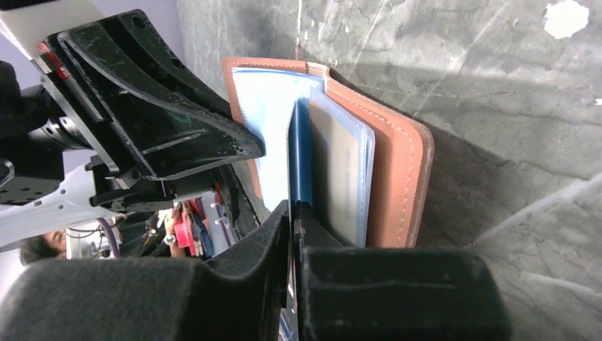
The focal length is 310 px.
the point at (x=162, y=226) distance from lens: 158 cm.
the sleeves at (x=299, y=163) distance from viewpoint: 15 cm.
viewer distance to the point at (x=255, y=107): 18 cm.
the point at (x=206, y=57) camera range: 40 cm.
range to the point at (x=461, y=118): 8 cm.
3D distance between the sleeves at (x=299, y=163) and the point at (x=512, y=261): 9 cm.
